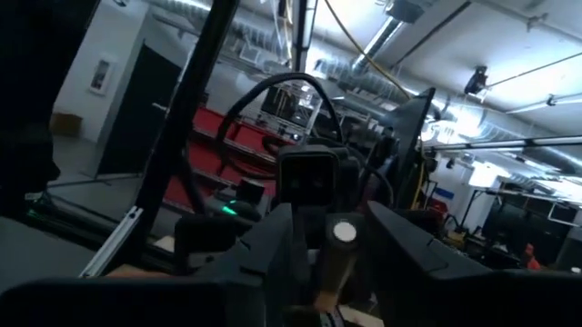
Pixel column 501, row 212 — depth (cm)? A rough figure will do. Roughly 450 cm
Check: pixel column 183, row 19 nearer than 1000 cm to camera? Yes
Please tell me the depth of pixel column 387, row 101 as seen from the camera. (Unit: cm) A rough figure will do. Roughly 464 cm
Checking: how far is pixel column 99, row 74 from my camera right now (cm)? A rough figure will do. Roughly 354 cm
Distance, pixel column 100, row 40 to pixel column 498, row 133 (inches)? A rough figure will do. Roughly 212 in
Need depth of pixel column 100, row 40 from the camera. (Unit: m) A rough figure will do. Roughly 3.51 m
